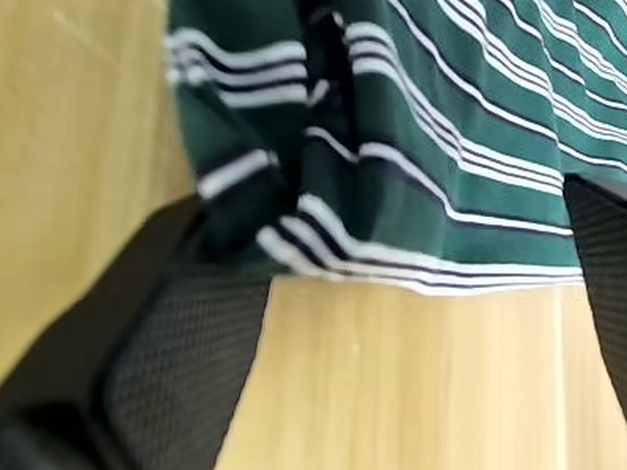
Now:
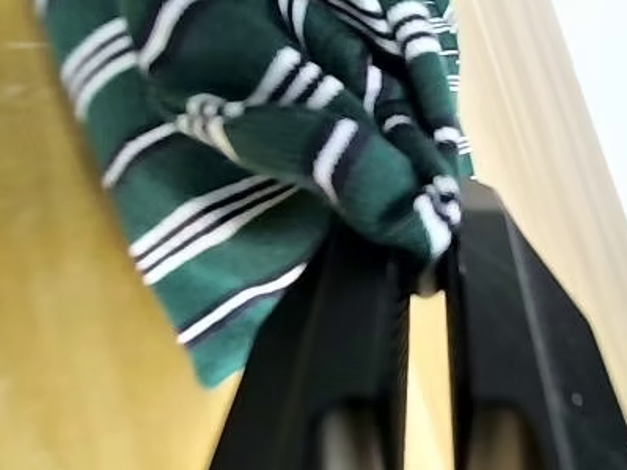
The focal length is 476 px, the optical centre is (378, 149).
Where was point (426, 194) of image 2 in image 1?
moved
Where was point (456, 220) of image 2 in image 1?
moved
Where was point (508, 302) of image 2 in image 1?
on the gripper
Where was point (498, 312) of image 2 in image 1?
on the gripper
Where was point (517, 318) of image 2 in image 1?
on the gripper
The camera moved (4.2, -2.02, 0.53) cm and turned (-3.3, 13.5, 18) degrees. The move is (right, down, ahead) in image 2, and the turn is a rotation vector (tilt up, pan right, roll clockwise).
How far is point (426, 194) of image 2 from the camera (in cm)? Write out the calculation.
Same point in image 1: it moved, so can't triangulate
Depth by eye ≈ 6.8 cm
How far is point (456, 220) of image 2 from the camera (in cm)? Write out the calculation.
Same point in image 1: it moved, so can't triangulate
Depth by eye ≈ 6.8 cm
